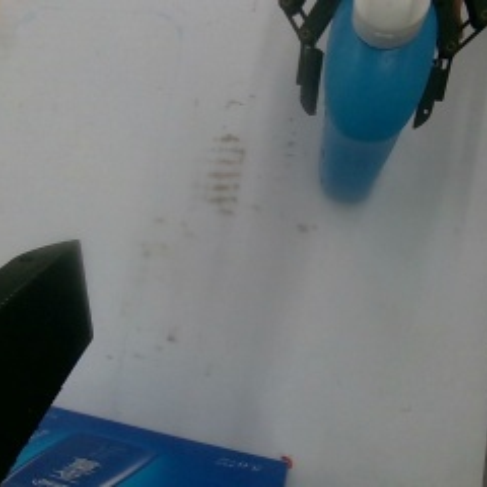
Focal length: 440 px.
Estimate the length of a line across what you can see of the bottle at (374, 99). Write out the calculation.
Real span ≈ 4.6 cm
Edges: (325, 95), (416, 103)
Span in the image = √((416 − 325)² + (103 − 95)²) = 91 px
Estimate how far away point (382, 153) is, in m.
0.268
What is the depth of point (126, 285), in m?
0.388
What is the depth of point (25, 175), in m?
0.418
